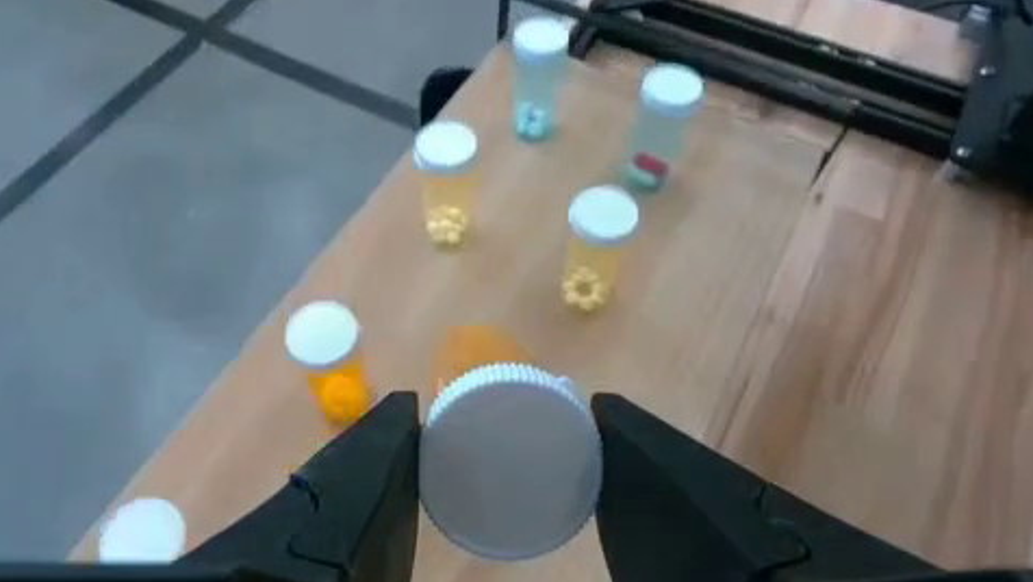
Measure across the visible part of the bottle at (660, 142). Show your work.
True size ≈ 6.4 cm
Edges: (651, 190), (676, 66)
Apparent size = √((676 - 651)² + (190 - 66)²) = 126 px
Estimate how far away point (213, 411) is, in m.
0.302
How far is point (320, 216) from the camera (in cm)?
160.1
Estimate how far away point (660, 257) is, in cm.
34.0
